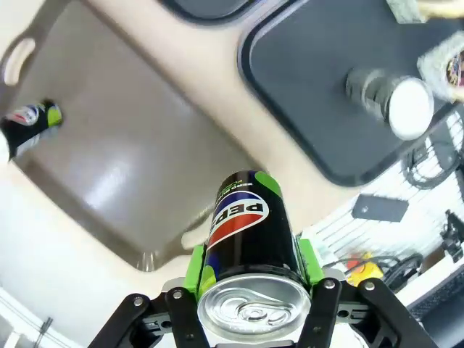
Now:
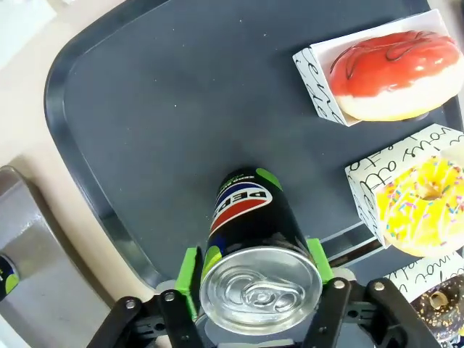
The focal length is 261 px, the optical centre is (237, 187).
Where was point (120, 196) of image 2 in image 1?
out of view
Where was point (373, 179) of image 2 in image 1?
out of view
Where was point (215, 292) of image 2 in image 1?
moved
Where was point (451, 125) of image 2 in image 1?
out of view
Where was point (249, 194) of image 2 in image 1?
moved
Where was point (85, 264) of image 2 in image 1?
[128, 41]
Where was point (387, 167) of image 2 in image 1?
out of view
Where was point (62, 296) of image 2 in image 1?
[108, 104]
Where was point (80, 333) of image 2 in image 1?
[130, 155]
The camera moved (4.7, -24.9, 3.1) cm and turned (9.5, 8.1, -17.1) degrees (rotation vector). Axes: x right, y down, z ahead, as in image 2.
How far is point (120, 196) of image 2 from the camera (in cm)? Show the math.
Match in image 1: out of view, so can't triangulate
Depth by eye ≈ 21.2 cm
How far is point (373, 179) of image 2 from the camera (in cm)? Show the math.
Match in image 1: out of view, so can't triangulate
Depth by eye ≈ 16.7 cm
